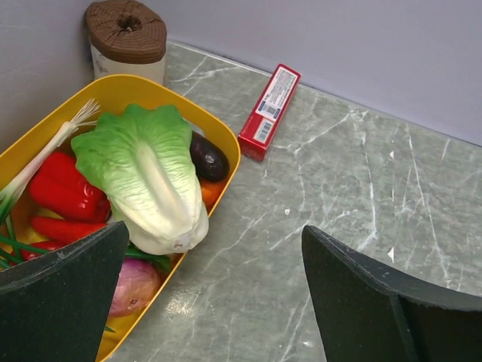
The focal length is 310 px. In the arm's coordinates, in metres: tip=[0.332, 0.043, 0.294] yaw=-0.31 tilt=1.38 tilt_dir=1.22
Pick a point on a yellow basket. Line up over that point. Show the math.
Yellow basket: pixel (116, 91)
Spot straight below the gripper: (177, 312)
Offset right in the picture ≈ -0.105 m
Offset up in the picture ≈ 0.247 m
Picture right, in the arm's axes = (cos(yaw), sin(yaw)) = (cos(-0.31), sin(-0.31)) = (0.952, -0.305)
Picture up, in the arm's axes = (-sin(yaw), cos(yaw)) = (0.305, 0.952)
Move = offset right · picture right + offset up · picture up = -0.105 · (0.952, -0.305) + 0.247 · (0.305, 0.952) = (-0.025, 0.267) m
Target = tip + move = (0.332, 0.043) + (-0.025, 0.267) = (0.307, 0.310) m
Distance to move = √((-0.025)² + 0.267²) = 0.268 m
Lined up to begin with (within 0.02 m)? 0.268 ≥ 0.02, so no
